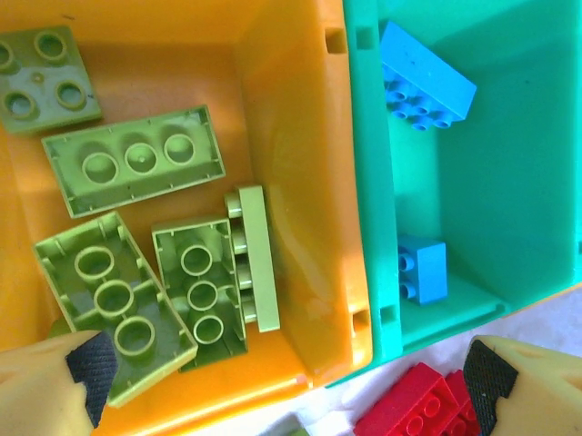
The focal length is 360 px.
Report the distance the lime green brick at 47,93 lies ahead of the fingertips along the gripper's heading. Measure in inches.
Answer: 2.5 inches
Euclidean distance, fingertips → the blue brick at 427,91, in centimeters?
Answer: 14.4 centimeters
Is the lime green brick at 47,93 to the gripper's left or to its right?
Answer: left
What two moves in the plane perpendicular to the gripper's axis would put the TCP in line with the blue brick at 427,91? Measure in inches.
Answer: right 2.7 inches, up 2.1 inches
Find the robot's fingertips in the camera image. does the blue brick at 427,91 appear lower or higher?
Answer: higher
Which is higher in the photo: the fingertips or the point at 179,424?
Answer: the fingertips
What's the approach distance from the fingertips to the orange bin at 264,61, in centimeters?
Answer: 8.5 centimeters
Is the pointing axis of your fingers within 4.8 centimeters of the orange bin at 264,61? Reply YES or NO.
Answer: NO
